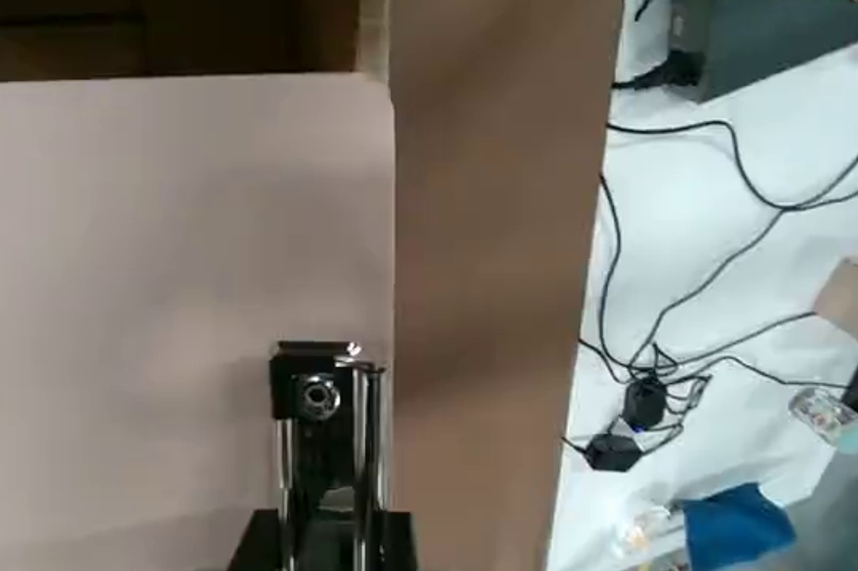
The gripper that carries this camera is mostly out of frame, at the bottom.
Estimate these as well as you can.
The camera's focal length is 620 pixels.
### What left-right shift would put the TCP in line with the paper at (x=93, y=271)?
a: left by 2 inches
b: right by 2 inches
a

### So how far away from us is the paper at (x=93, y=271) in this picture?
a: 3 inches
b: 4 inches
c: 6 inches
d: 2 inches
c

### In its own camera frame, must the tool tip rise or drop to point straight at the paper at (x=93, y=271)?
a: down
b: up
b

